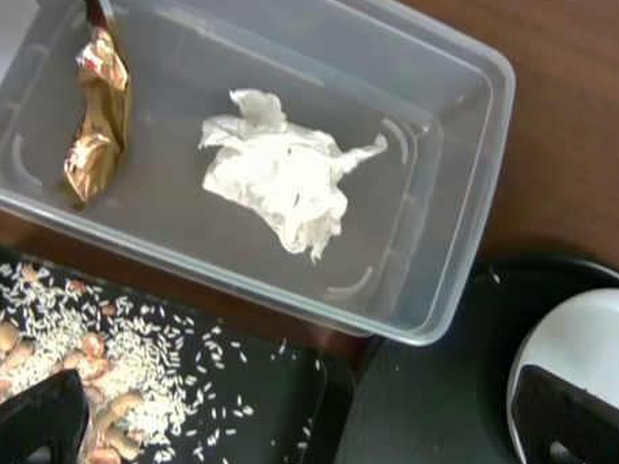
Measured from the camera, the surface at (574, 311) is 0.368 m away.
The camera is separated from the surface at (441, 223) by 0.300 m.
Between the surface at (553, 30) and the surface at (392, 45), the one lying at greater depth is the surface at (553, 30).
Measured from the camera, the surface at (513, 331) is 0.366 m away.
From the camera's viewpoint, the farther of the surface at (69, 380) and the surface at (380, 109) is the surface at (380, 109).
The straight-line distance between the surface at (441, 223) and the surface at (380, 109) is 0.118 m.
The distance of the surface at (574, 311) from the surface at (69, 380) is about 0.390 m.
